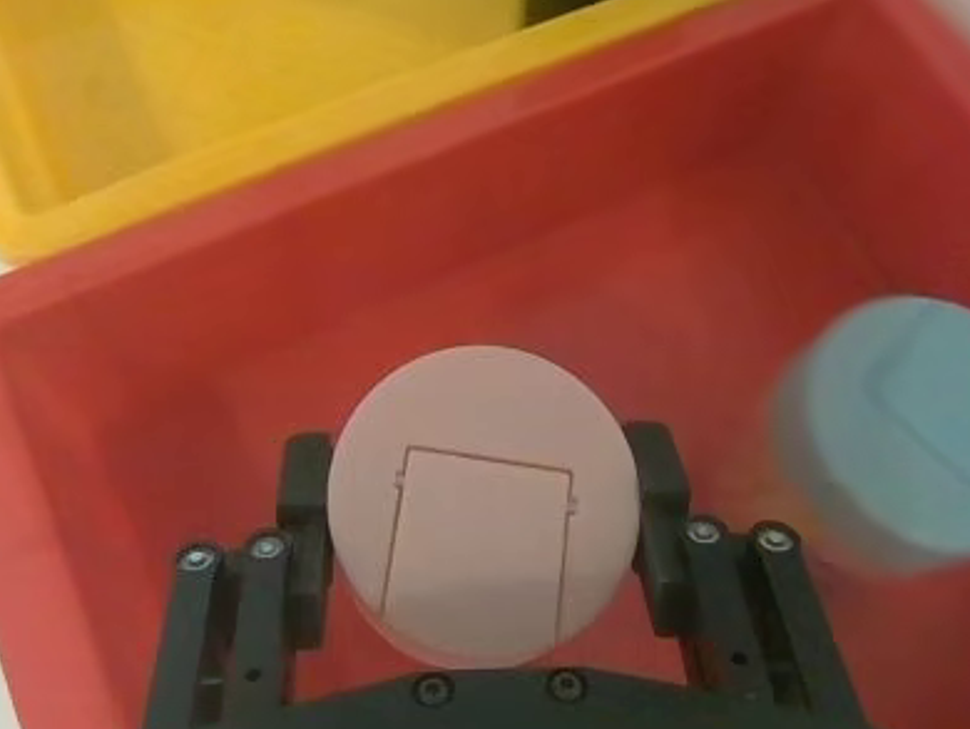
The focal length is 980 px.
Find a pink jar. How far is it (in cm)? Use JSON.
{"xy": [473, 503], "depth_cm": 16.1}
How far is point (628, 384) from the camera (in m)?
0.26
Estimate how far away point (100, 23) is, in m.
0.30
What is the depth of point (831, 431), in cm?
17.5
